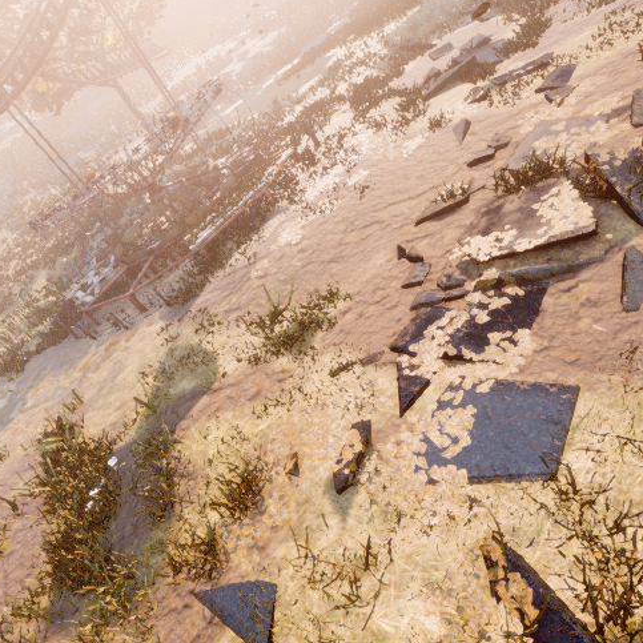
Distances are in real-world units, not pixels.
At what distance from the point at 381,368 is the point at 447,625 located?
3.90m

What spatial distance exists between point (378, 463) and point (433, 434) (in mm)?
851

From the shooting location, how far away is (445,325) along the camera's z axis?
294 inches

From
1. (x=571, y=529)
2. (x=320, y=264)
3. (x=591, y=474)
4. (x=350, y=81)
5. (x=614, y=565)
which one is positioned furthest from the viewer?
(x=350, y=81)

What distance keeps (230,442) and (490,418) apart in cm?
432

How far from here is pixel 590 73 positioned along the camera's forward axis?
37.9 ft

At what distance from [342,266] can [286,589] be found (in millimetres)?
7379

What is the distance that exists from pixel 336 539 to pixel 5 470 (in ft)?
36.7

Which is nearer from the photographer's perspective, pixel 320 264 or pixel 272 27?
pixel 320 264

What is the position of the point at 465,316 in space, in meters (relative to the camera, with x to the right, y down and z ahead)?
(2.27, -0.05, 7.13)

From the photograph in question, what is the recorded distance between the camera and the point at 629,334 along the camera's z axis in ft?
19.1

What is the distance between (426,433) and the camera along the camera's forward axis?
6.02 m

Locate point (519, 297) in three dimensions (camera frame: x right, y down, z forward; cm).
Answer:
(307, -33, 707)

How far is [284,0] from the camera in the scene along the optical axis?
60.5m

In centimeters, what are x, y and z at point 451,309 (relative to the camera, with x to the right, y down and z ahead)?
(222, -17, 768)

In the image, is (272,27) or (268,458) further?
(272,27)

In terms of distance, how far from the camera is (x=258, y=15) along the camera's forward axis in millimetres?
55691

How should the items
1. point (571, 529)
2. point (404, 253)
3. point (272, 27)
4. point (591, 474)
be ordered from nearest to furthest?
1. point (571, 529)
2. point (591, 474)
3. point (404, 253)
4. point (272, 27)

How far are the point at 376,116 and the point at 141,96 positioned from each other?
5398cm

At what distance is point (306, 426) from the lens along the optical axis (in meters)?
6.79

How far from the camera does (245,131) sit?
26894 millimetres

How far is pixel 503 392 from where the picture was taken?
597cm

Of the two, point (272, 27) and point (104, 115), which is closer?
point (272, 27)
